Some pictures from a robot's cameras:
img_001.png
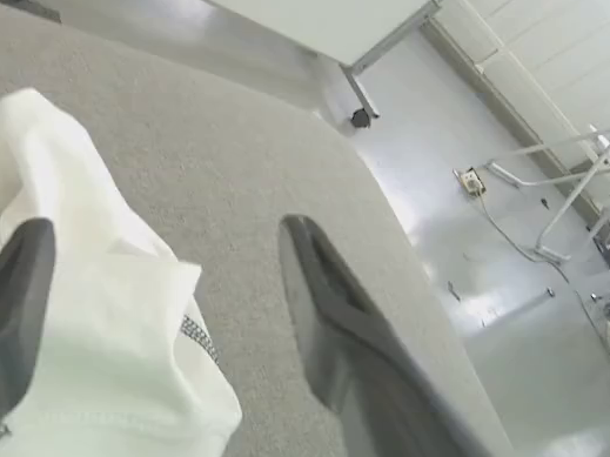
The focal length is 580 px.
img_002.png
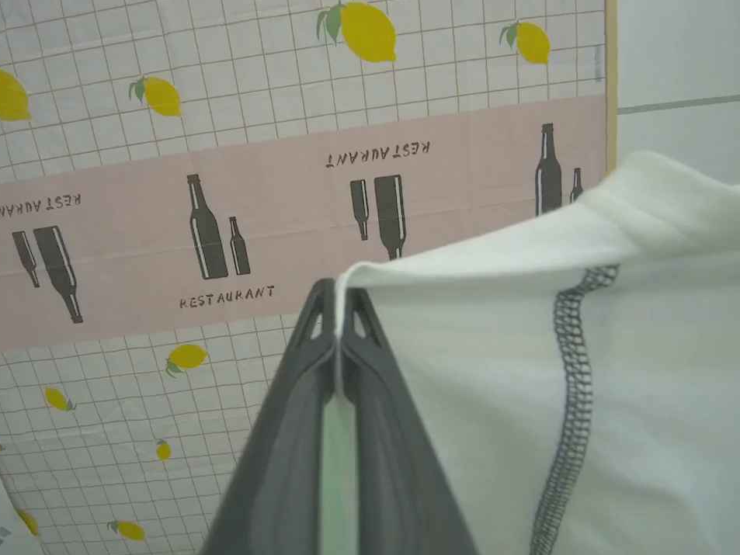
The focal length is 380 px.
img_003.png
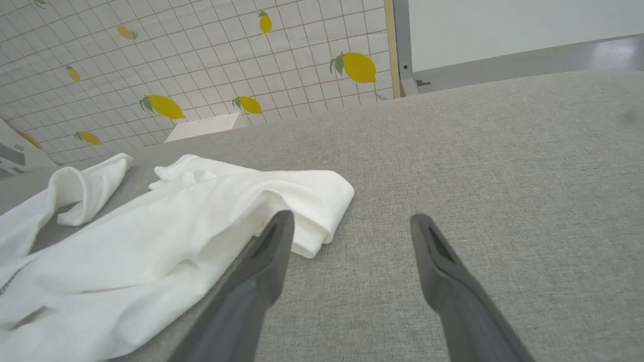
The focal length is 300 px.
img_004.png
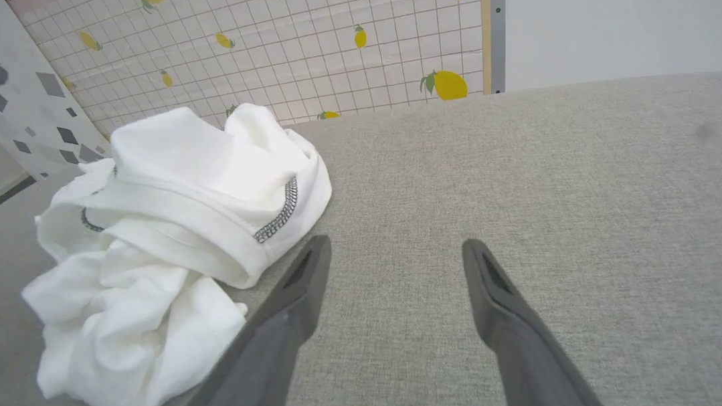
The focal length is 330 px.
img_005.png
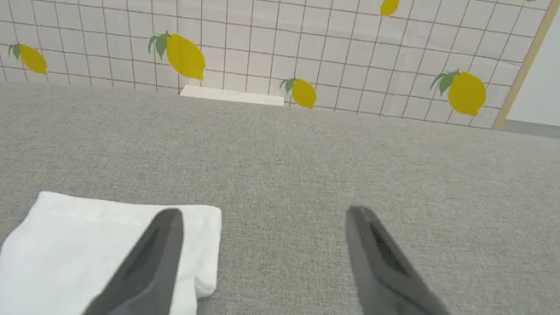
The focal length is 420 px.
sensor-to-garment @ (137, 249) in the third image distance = 0.2 m
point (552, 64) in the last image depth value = 1.0 m
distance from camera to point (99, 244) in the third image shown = 0.2 m
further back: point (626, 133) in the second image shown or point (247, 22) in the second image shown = point (626, 133) in the second image shown
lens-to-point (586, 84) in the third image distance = 0.3 m
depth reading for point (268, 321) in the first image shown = 0.4 m
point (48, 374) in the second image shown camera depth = 0.6 m
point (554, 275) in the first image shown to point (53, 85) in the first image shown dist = 2.5 m
